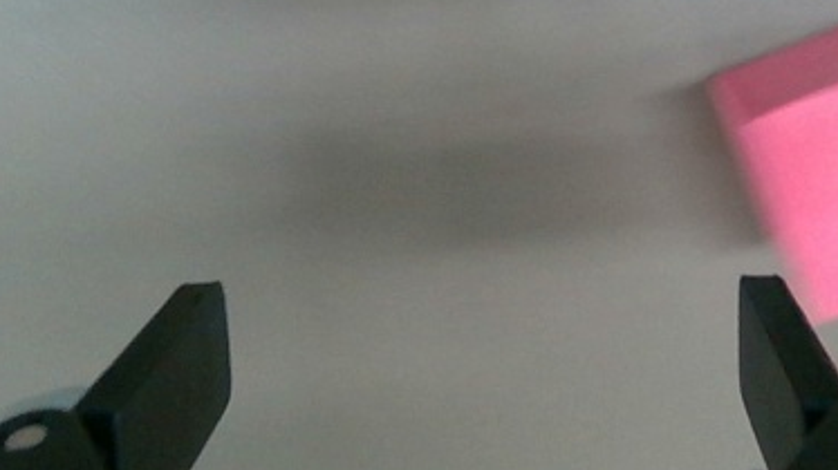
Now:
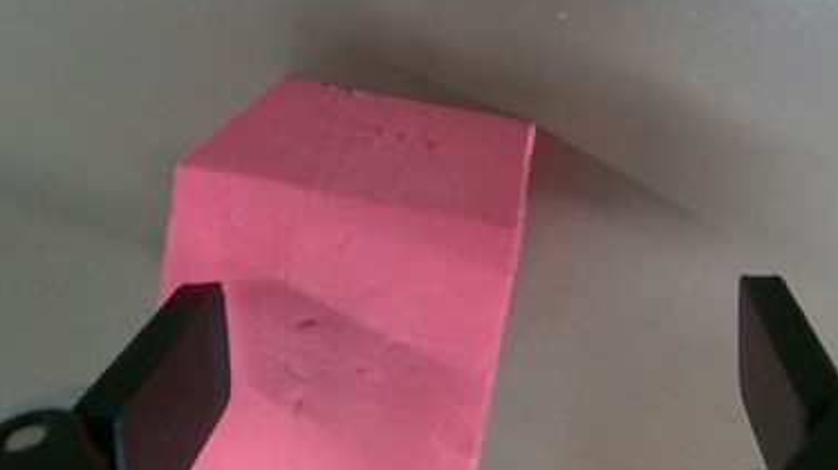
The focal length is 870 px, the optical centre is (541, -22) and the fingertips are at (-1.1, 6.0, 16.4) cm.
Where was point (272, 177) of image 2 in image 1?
[797, 101]
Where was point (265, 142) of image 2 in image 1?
[763, 91]
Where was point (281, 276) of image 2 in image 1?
out of view
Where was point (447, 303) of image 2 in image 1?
out of view
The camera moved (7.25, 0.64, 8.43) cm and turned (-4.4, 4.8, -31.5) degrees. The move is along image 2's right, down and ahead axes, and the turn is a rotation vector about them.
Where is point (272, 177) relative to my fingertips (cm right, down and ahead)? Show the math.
Match in image 1: (797, 101)
Lens distortion: small
With the camera's turn undone = (797, 101) rotated by (4.4, -4.8, 31.5) degrees = (640, 128)
Parallax in x = 640 − 272 = 368 px
Pixels from centre = 640 − 541 = 99 px
Depth = (focal length × move right − pixels from centre × move ahead) / parallax = (870 × 7.25 − 99 × 8.43) / 368 = (6307.5 − 834.57) / 368 = 5472.93 / 368 = 14.9 cm
Right of the camera = (x − centre x) × depth / focal length = (272 − 541) × 14.9 / 870 = -4.6 cm
Down from the camera = (y − centre y) × depth / focal length = (177 − (-22)) × 14.9 / 870 = 3.4 cm
Offset = (right, down, depth) − fingertips = (-4.6, 3.4, 14.9) − (-1.1, 6.0, 16.4) = (-3.5, -2.6, -1.5) cm
Between the fingers? no
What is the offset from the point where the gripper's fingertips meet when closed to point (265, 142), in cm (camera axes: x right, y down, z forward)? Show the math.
Match in image 1: (763, 91)
Lens distortion: small
With the camera's turn undone = (763, 91) rotated by (4.4, -4.8, 31.5) degrees = (617, 103)
Parallax in x = 617 − 265 = 352 px
Pixels from centre = 617 − 541 = 76 px
Depth = (focal length × move right − pixels from centre × move ahead) / parallax = (870 × 7.25 − 76 × 8.43) / 352 = (6307.5 − 640.68) / 352 = 5666.82 / 352 = 16.1 cm
Right of the camera = (x − centre x) × depth / focal length = (265 − 541) × 16.1 / 870 = -5.1 cm
Down from the camera = (y − centre y) × depth / focal length = (142 − (-22)) × 16.1 / 870 = 3.0 cm
Offset = (right, down, depth) − fingertips = (-5.1, 3.0, 16.1) − (-1.1, 6.0, 16.4) = (-4.0, -3.0, -0.3) cm
Between the fingers? no
